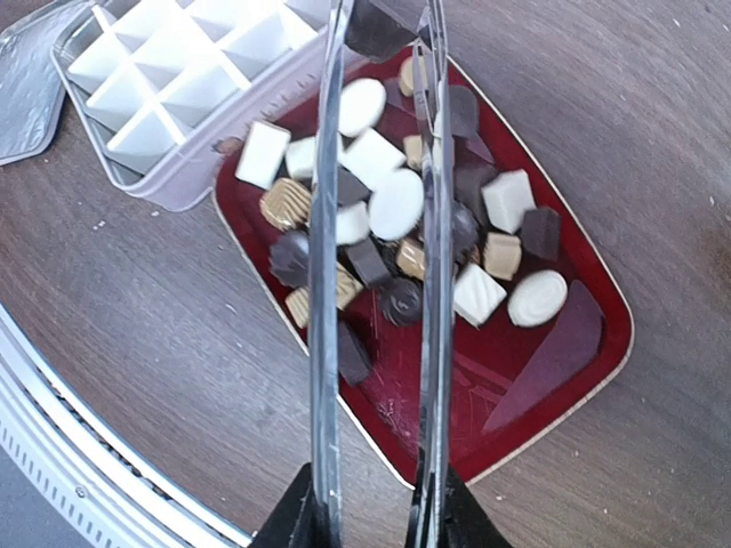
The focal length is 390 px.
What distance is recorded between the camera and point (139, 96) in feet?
0.70

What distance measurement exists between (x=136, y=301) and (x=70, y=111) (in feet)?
0.62

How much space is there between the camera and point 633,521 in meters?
0.20

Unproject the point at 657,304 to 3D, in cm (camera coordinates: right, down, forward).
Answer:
(19.6, 2.2, 21.5)

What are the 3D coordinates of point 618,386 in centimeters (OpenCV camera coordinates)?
(16.3, 7.6, 21.3)

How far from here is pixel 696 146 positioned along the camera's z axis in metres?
0.22

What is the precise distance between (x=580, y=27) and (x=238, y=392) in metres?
0.36

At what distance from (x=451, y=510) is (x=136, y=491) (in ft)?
0.90

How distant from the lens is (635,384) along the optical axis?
21.2 cm

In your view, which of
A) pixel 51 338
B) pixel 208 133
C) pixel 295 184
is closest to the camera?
pixel 208 133

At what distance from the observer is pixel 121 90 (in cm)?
19.9

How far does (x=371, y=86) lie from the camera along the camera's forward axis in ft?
0.69

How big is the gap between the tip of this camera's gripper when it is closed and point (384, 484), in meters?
0.15

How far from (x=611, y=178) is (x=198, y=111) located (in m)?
0.27

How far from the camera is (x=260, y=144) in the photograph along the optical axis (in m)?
0.20

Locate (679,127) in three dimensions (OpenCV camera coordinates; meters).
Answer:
(0.240, -0.112, 0.221)

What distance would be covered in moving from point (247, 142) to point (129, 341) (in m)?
0.16

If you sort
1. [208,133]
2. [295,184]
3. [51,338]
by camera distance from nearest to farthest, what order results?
[208,133] → [295,184] → [51,338]

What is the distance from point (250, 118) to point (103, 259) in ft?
0.50

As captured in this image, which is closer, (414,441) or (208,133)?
(208,133)

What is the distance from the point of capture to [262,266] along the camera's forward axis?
0.21 m

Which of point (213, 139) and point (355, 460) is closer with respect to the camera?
point (213, 139)

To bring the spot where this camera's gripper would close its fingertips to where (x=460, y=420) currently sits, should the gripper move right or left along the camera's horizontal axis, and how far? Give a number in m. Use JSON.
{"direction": "right", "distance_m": 0.052}

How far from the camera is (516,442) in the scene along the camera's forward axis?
0.20 m

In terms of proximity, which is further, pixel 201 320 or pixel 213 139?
pixel 201 320

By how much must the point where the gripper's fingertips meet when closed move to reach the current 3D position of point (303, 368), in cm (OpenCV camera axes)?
(-4.2, 0.3, 13.1)

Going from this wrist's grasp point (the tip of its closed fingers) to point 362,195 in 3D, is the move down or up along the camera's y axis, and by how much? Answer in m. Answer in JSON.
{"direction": "up", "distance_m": 0.096}
